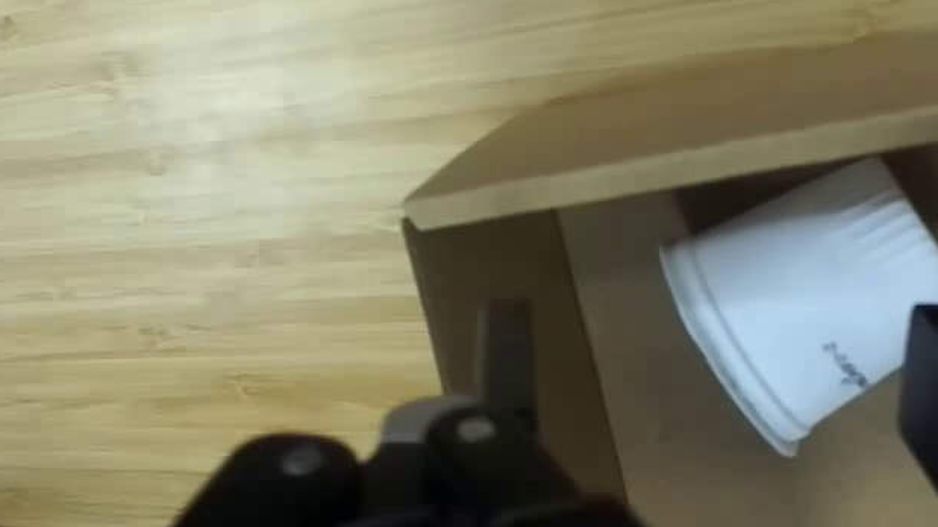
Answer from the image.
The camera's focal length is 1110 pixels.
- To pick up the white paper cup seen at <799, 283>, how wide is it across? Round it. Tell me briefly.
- Just about 5 centimeters.
